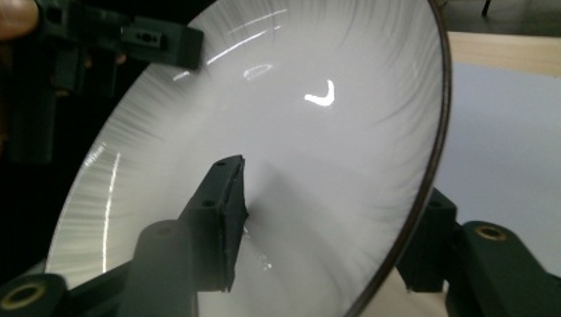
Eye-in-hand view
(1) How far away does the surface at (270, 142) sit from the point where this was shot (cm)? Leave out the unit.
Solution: 14.7
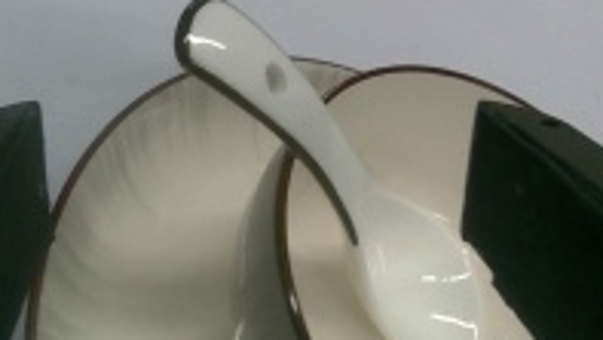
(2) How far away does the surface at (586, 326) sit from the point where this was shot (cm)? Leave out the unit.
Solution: 8.6
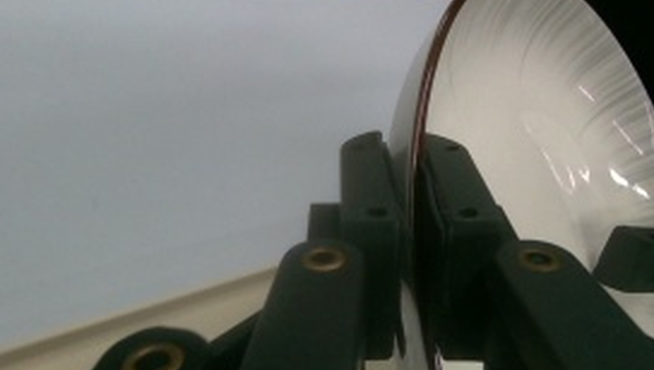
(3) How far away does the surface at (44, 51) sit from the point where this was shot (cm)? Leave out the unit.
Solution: 26.6
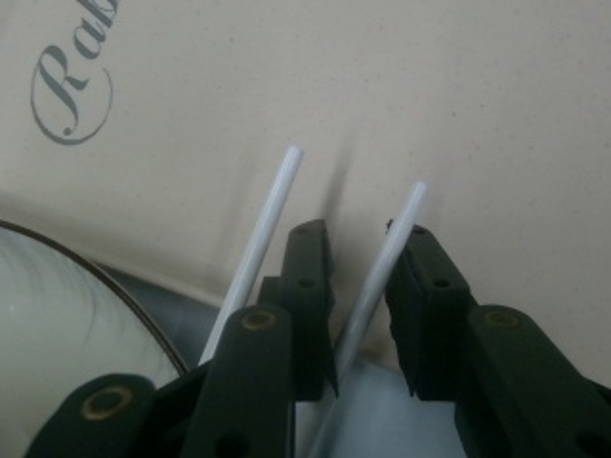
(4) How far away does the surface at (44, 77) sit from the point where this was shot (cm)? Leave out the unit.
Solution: 13.8
